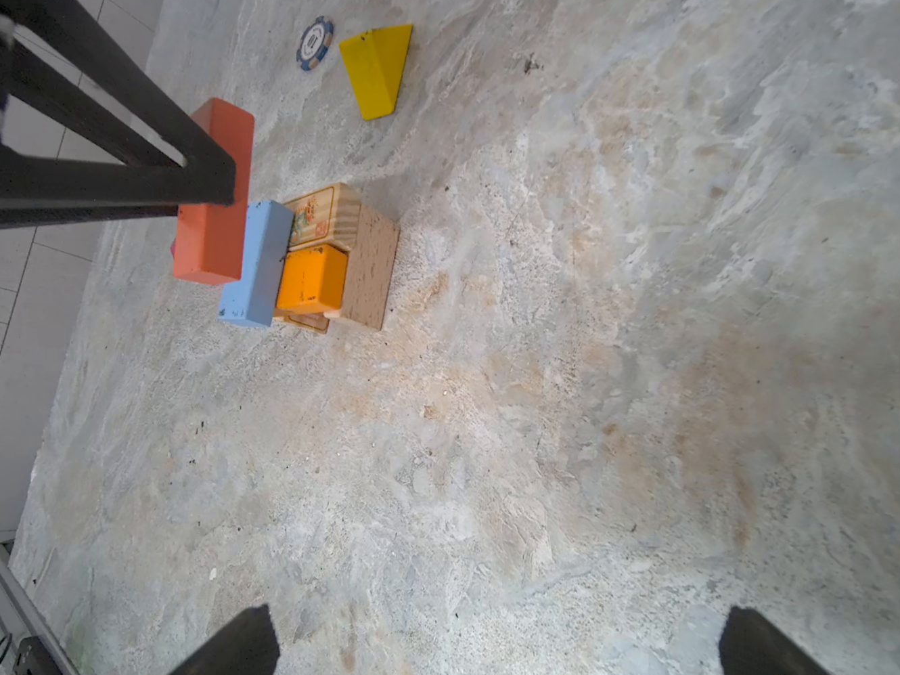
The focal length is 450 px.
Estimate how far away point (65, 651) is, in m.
0.408
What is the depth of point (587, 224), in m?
0.202
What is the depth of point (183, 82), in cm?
49.6
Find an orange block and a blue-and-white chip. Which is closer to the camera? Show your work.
Orange block: at (311, 278), depth: about 23.0 cm
Blue-and-white chip: at (315, 43), depth: about 35.2 cm
Compare the depths: 23.0 < 35.2
Closer to the camera: orange block
